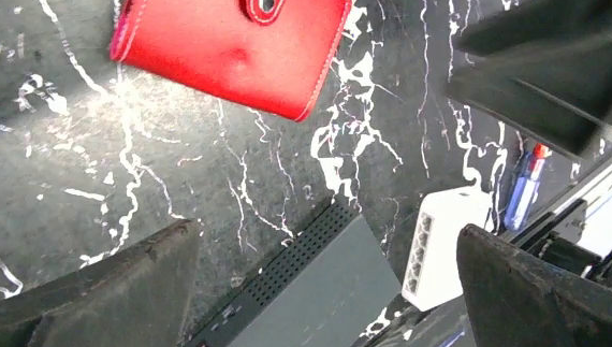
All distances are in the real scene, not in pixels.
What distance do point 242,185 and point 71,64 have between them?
109 mm

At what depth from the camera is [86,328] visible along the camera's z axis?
84 mm

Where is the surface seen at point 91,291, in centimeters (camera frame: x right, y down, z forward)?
(-4.0, 2.2, 8.9)

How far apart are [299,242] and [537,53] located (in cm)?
18.1

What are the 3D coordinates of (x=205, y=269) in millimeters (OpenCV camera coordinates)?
(-59, 57, 280)

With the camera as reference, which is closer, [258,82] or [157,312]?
[157,312]

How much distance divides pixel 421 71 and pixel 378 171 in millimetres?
78

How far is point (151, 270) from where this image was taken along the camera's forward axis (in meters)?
0.11

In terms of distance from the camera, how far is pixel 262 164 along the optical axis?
277 mm

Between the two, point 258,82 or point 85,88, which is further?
point 258,82

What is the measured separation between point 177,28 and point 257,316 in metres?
0.17

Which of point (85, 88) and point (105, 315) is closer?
point (105, 315)

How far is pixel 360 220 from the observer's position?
0.31m

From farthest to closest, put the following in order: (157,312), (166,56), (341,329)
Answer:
(341,329) → (166,56) → (157,312)

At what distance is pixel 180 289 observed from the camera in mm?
134

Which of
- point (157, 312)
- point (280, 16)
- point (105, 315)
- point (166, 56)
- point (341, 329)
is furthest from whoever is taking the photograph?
point (341, 329)

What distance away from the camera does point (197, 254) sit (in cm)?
15.0

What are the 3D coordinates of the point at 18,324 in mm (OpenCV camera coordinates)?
(-41, 22, 69)

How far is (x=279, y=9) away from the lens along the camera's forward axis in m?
0.22

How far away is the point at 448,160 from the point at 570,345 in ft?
1.05

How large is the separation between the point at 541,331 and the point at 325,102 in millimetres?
218

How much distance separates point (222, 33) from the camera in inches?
8.51

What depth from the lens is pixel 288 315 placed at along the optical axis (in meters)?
0.30
